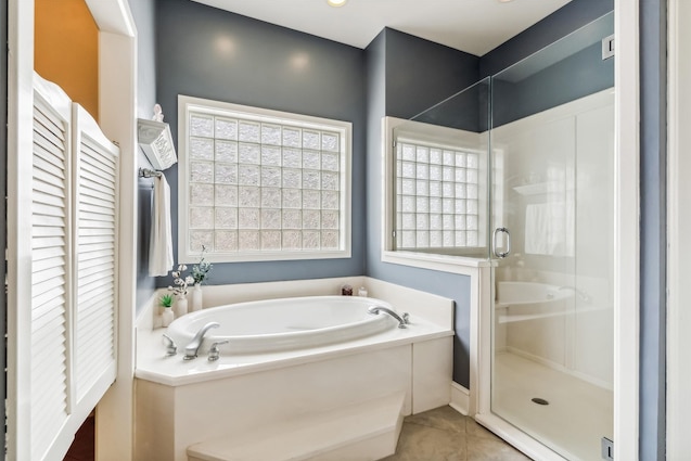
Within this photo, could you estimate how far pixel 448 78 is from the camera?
3203 mm

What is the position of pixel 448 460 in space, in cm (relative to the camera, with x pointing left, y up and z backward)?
(-52, -116, -164)

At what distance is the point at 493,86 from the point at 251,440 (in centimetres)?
270

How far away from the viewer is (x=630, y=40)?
1232mm

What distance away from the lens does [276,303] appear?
2.66m

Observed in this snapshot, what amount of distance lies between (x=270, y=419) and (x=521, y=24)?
11.5 ft

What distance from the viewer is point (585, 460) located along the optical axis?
1.59m

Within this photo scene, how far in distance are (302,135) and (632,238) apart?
254 cm

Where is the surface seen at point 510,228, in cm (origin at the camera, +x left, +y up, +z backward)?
(-118, 2, -233)

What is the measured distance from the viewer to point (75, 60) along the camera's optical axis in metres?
1.54

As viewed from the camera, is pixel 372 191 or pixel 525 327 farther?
pixel 372 191

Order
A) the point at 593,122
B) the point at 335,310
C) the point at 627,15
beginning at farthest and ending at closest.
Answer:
the point at 335,310
the point at 593,122
the point at 627,15

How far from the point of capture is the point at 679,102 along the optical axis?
1158 mm

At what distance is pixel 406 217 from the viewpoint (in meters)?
2.97

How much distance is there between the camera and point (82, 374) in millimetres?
1097

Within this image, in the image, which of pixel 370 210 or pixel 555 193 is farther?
pixel 370 210

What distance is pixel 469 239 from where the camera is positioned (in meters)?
2.63

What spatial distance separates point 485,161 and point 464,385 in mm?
1646

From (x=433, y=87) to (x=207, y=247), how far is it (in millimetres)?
2537

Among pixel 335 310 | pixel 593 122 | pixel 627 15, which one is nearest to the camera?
pixel 627 15

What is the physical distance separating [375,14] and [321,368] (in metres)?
2.71

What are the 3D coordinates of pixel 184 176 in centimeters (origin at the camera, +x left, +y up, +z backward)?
(128, 43, -260)

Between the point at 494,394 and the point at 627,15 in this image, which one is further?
the point at 494,394
